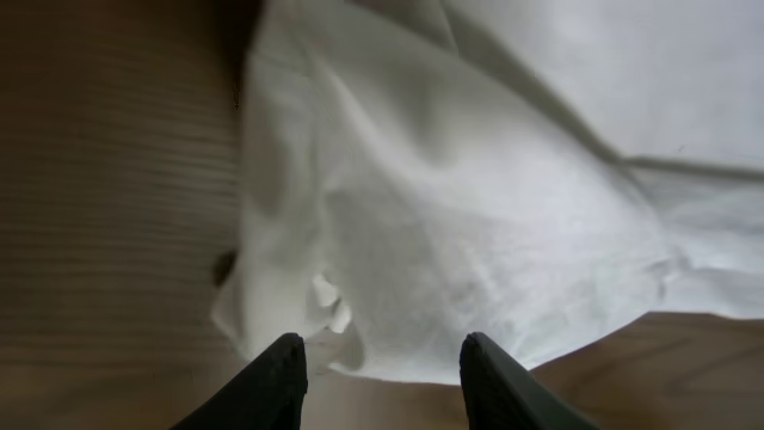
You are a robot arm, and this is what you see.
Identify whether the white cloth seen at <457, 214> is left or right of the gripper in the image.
right
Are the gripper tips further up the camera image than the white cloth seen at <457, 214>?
no
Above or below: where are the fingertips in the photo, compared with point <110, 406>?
above
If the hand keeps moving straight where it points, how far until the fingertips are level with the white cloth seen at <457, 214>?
around 8.3 centimeters
